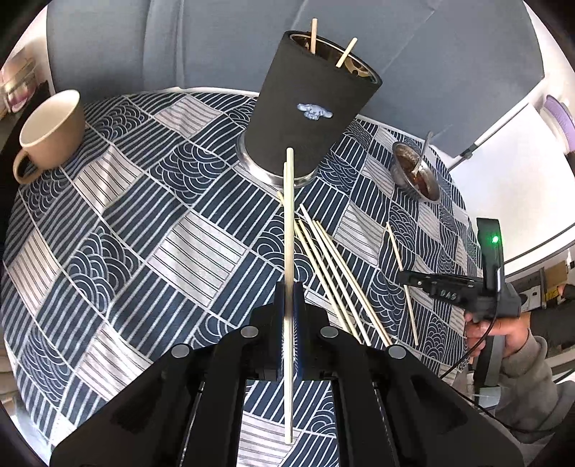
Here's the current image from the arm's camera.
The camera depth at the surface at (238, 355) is 2.4 inches.
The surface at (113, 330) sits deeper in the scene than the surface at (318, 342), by 2.6 inches.
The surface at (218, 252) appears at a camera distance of 8.2 inches.
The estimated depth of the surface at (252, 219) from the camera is 9.3 inches.
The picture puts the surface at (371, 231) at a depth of 11.8 inches.
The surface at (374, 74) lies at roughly 7.0 inches from the camera.
